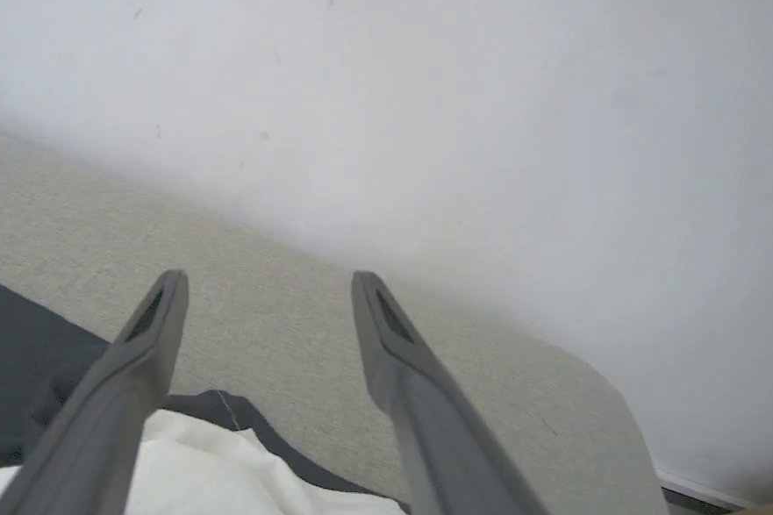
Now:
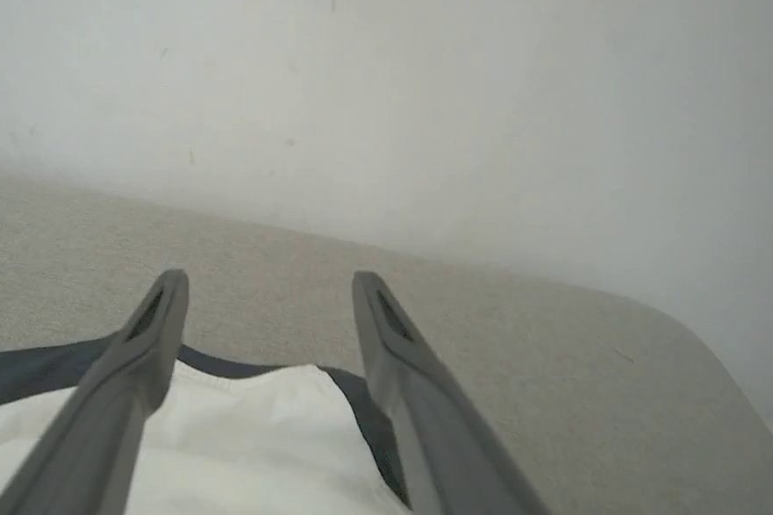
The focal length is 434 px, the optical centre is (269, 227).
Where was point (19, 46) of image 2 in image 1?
out of view
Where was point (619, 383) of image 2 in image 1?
[538, 446]
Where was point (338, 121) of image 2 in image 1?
[316, 121]
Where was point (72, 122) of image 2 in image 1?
[31, 69]
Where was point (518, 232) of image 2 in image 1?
[479, 260]
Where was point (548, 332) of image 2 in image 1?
[483, 381]
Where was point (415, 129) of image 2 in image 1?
[395, 144]
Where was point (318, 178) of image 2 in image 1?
[287, 174]
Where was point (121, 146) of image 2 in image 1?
[83, 104]
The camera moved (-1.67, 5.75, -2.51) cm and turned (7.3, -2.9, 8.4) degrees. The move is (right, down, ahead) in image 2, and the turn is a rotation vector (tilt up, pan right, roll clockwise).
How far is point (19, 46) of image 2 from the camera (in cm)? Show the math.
Same point in image 1: out of view, so can't triangulate
Estimated depth ≈ 51.2 cm
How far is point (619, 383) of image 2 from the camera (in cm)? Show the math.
Same point in image 1: (538, 446)
Lens distortion: too large to triangulate
Estimated depth ≈ 32.3 cm
